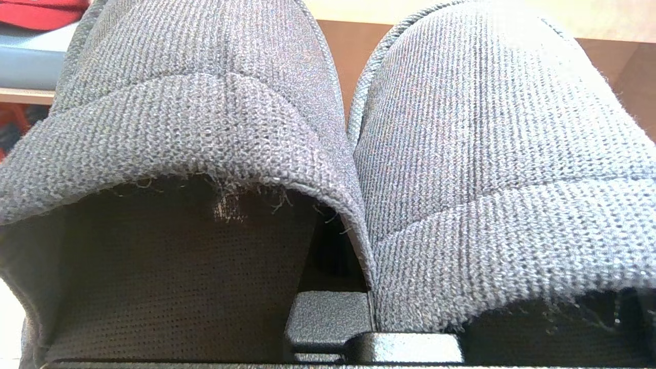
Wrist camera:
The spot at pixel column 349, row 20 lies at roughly 59.7 centimetres from the camera.
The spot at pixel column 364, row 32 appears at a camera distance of 60.1 centimetres.
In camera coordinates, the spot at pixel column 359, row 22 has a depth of 60.0 centimetres.
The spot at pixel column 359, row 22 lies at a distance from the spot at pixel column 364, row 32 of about 1.9 centimetres.
